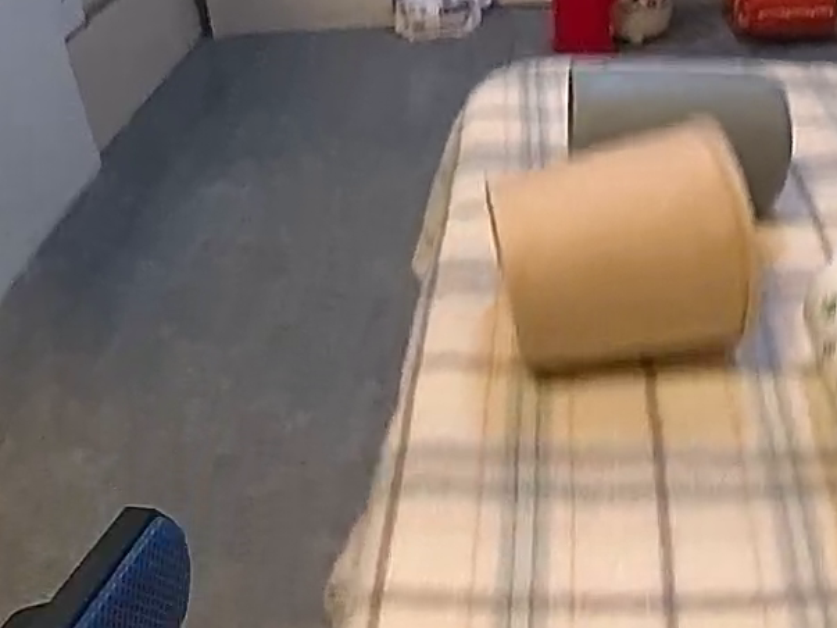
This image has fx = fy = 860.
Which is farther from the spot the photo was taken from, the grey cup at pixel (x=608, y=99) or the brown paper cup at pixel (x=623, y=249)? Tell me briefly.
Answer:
The grey cup is farther.
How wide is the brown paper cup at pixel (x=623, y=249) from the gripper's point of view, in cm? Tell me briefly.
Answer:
I'd say 9.0 cm.
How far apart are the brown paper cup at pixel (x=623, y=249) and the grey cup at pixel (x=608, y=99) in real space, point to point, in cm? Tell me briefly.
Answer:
Around 10.9 cm, point to point.
